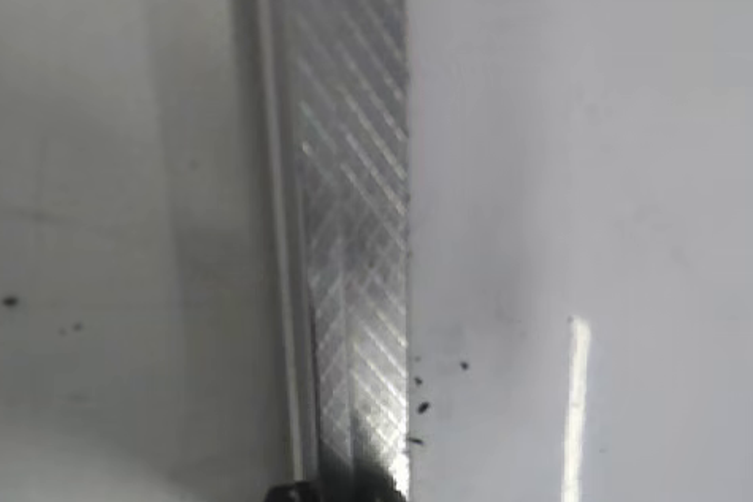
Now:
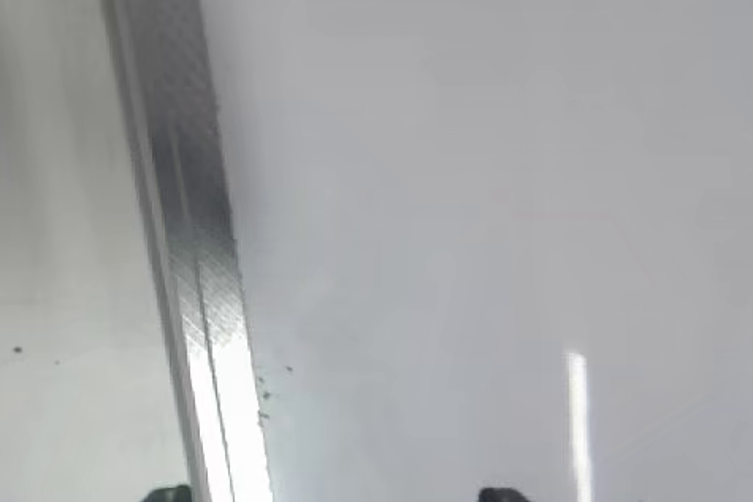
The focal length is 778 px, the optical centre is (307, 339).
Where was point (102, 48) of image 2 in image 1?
out of view
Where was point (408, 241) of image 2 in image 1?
[671, 159]
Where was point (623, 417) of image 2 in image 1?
out of view
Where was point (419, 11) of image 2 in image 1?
out of view
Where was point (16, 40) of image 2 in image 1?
out of view
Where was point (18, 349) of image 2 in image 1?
[9, 301]
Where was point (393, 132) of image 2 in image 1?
out of view
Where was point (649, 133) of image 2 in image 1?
out of view
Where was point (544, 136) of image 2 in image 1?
out of view
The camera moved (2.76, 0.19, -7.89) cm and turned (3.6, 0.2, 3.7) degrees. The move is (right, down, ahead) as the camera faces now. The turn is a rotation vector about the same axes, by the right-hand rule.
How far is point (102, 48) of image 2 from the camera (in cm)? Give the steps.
Same point in image 1: out of view, so can't triangulate
Estimated depth ≈ 17.0 cm
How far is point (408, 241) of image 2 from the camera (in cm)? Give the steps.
Same point in image 1: (671, 159)
Lens distortion: small
Without the rotation = (671, 159) rotated by (-3.6, -0.2, -3.7) degrees = (652, 187)
Disparity in x = 652 − 408 = 244 px
Pixels from centre = 652 − 307 = 345 px
Depth = (focal length × move right − pixels from centre × move ahead) / disparity = (778 × 2.76 − 345 × (-7.89)) / 244 = (2147.28 − (-2722.05)) / 244 = 4869.33 / 244 = 20.0 cm
